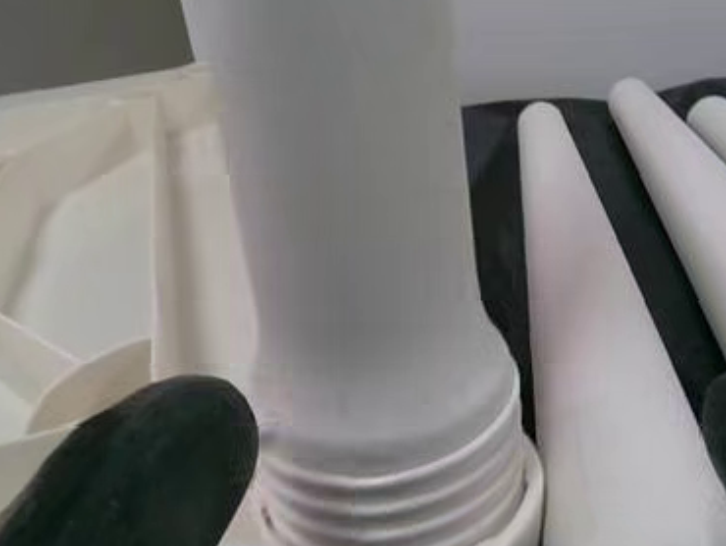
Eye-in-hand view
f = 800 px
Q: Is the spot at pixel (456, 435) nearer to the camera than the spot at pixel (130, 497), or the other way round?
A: spot at pixel (130, 497)
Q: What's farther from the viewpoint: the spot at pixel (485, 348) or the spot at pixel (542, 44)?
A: spot at pixel (542, 44)
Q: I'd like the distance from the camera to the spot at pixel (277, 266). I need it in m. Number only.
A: 0.106
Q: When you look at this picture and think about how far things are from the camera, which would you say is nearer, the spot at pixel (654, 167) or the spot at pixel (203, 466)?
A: spot at pixel (203, 466)
